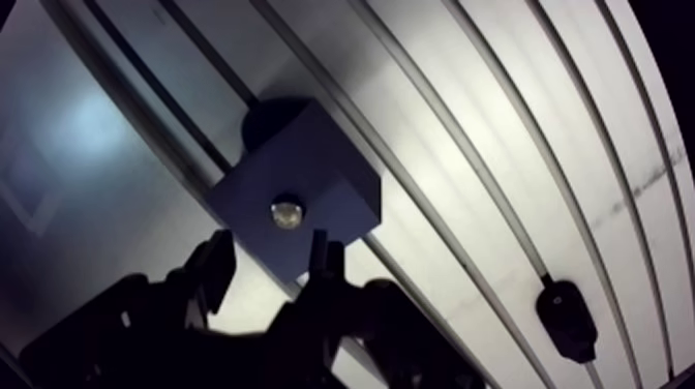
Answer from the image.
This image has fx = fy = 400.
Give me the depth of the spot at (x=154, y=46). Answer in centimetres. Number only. 25.2
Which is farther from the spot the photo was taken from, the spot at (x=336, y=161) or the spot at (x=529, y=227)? spot at (x=529, y=227)
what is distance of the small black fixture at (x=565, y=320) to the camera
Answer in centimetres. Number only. 29.8
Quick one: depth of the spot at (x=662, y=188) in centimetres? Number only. 26.1
